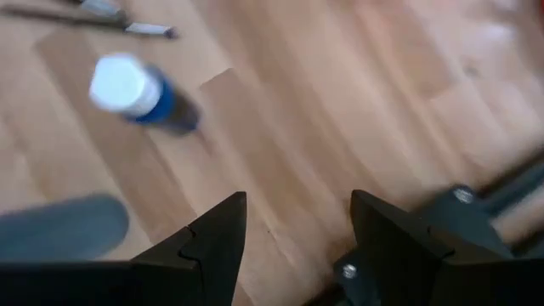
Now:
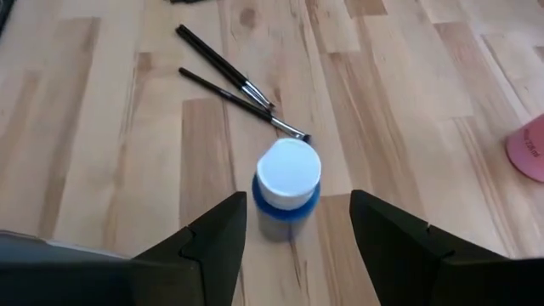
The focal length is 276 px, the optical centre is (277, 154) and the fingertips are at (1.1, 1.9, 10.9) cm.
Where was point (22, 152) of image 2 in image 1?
out of view
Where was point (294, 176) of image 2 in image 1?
[126, 87]
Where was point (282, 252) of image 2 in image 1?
[191, 140]
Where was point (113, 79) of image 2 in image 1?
out of view
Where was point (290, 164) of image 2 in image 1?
[118, 79]
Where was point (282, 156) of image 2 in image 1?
[109, 75]
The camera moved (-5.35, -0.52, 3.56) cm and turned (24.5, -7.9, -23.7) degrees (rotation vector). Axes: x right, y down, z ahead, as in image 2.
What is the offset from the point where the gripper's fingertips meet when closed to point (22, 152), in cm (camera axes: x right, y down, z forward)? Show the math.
In image 1: out of view, so can't triangulate
Depth ≈ 22.4 cm
Right of the camera ≈ -21.0 cm
Down from the camera ≈ -0.2 cm
Offset = (right, down, depth) − fingertips = (-21.0, -0.2, 22.4) − (1.1, 1.9, 10.9) = (-22.1, -2.1, 11.5) cm
Between the fingers? no
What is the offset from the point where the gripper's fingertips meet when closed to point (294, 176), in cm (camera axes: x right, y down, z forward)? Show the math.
In image 1: (126, 87)
Lens distortion: small
Without the rotation = (126, 87) rotated by (-24.5, 7.9, 23.7) degrees = (190, 162)
Parallax in x = 190 − 294 = -104 px
Pixels from centre = 190 − 277 = -87 px
Depth = (focal length × move right − pixels from centre × move ahead) / parallax = (276 × (-5.35) − (-87) × 3.56) / (-104) = (-1476.6 − (-309.72)) / (-104) = -1166.88 / (-104) = 11.2 cm
Right of the camera = (x − centre x) × depth / focal length = (294 − 277) × 11.2 / 276 = 0.7 cm
Down from the camera = (y − centre y) × depth / focal length = (176 − 154) × 11.2 / 276 = 0.9 cm
Offset = (right, down, depth) − fingertips = (0.7, 0.9, 11.2) − (1.1, 1.9, 10.9) = (-0.4, -1.0, 0.3) cm
Between the fingers? maybe
